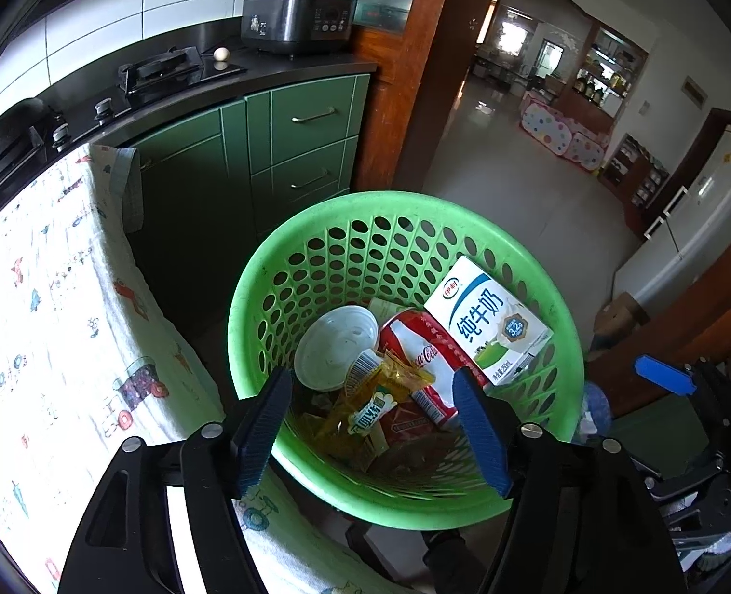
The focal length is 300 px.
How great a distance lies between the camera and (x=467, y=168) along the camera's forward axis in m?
1.88

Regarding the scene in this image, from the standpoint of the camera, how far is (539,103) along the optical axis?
2.61 metres

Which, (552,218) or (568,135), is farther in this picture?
(568,135)

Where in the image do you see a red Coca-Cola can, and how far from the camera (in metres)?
(418, 355), 0.250 metres

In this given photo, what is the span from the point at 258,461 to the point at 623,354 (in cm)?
131.7

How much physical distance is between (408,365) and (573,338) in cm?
14.9

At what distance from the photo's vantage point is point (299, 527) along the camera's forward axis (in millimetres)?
123

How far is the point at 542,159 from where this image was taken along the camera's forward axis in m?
2.44

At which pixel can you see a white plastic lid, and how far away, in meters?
(331, 345), 0.300 meters

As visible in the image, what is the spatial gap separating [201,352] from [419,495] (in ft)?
2.98

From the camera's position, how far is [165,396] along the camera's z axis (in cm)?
12.7

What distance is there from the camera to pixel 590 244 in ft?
5.71

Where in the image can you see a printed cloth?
(56, 321)

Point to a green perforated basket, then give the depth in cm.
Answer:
(254, 292), 18.9 cm

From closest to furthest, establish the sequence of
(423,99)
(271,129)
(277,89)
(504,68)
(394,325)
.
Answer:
(394,325)
(277,89)
(271,129)
(423,99)
(504,68)

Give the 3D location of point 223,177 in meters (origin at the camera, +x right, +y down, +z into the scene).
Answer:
(-0.323, -0.268, 0.579)

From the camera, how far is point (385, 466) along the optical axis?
0.21m

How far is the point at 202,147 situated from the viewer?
1.578ft

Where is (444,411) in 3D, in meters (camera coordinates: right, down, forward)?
(0.065, 0.095, 0.227)

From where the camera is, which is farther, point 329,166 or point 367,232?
point 329,166

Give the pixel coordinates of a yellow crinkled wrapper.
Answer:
(370, 398)

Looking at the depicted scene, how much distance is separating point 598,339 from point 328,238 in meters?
1.58
